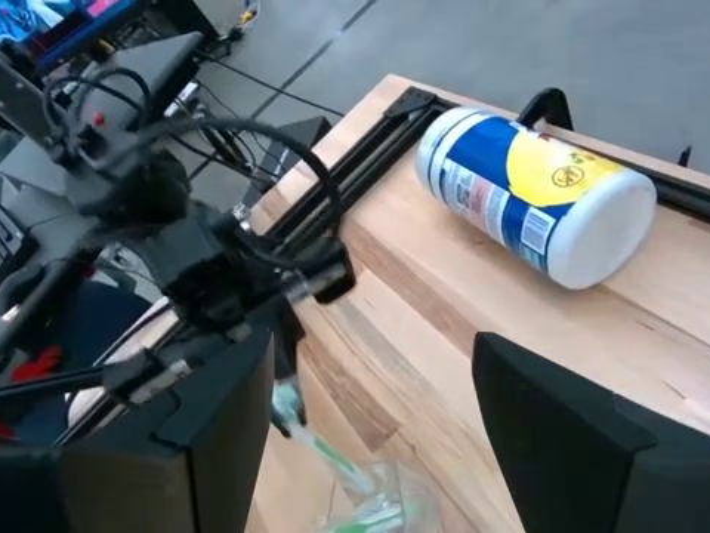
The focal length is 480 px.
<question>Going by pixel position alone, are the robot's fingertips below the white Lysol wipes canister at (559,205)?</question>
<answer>yes</answer>
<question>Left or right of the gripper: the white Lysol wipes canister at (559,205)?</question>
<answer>right</answer>
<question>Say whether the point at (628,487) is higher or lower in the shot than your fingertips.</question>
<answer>lower</answer>
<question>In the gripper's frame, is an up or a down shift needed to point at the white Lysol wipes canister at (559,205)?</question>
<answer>down</answer>
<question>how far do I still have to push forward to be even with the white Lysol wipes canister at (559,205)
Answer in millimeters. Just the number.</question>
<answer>279</answer>
